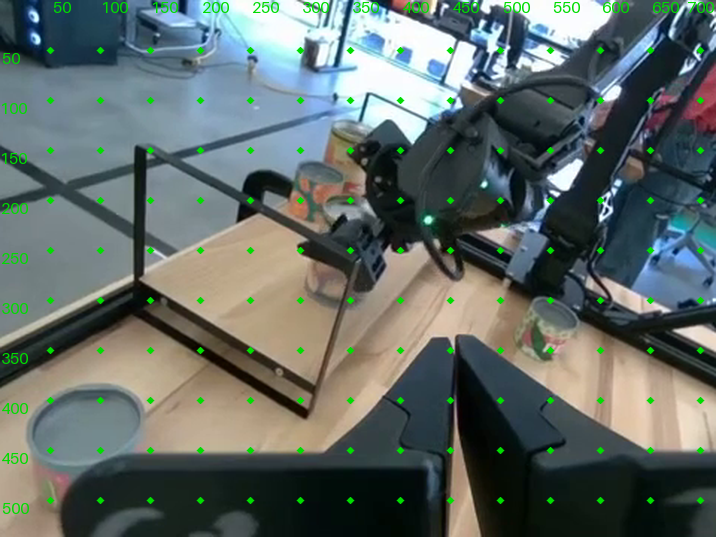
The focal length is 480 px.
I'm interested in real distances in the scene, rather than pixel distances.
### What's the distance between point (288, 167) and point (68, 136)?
3.5 ft

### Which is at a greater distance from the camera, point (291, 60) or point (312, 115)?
Point (291, 60)

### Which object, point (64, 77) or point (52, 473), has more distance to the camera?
Point (64, 77)

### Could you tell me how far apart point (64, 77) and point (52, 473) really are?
10.9 ft

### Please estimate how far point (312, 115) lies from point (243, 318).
11.1 ft

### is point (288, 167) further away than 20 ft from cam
No

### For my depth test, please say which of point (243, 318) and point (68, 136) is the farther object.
Point (68, 136)

